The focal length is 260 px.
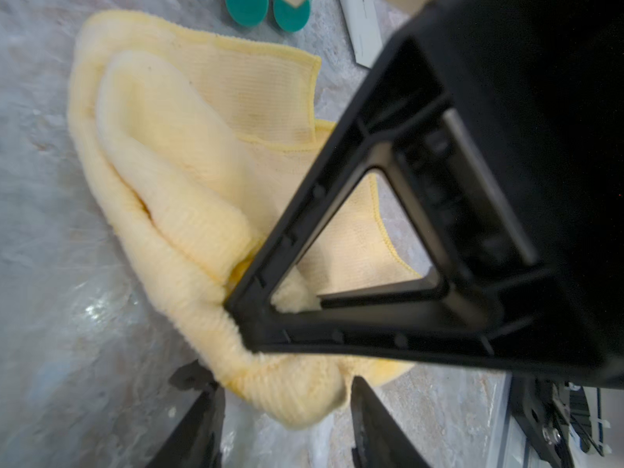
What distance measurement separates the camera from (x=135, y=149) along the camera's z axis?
79 mm

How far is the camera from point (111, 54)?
0.087 m

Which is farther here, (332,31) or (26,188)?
(332,31)

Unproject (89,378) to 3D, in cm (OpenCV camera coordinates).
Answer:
(-7.5, 4.6, 8.2)

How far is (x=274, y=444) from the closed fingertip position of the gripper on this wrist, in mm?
38

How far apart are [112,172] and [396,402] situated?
177 millimetres

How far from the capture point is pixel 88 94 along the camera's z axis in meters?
0.084

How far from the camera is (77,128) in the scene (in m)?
0.081

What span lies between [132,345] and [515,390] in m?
0.289

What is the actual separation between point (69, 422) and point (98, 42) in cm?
11.9

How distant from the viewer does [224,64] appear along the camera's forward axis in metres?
0.122

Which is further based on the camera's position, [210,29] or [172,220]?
[210,29]

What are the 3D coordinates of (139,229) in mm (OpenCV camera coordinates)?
(-53, -1, 76)

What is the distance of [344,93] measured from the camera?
0.220 m

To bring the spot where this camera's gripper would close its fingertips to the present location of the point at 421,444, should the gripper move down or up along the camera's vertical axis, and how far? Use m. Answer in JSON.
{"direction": "down", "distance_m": 0.066}

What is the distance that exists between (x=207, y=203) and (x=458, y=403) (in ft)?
0.691

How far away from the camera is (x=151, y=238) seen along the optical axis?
0.076 meters

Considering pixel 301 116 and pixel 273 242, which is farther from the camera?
pixel 301 116

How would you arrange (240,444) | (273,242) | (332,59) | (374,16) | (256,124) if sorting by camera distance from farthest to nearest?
(374,16)
(332,59)
(256,124)
(240,444)
(273,242)

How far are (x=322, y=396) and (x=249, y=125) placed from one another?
122 mm

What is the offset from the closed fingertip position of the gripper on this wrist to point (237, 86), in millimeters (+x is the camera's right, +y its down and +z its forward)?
(-30, -120, 34)

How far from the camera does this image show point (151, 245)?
0.076 metres

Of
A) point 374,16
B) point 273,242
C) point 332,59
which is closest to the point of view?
point 273,242

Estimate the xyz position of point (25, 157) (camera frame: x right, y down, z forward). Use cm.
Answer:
(-10.7, -2.7, 8.8)

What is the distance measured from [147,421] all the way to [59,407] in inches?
1.05

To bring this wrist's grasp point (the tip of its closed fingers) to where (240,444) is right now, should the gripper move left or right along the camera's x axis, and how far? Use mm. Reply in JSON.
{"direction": "left", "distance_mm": 21}

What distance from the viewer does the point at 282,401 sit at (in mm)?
77
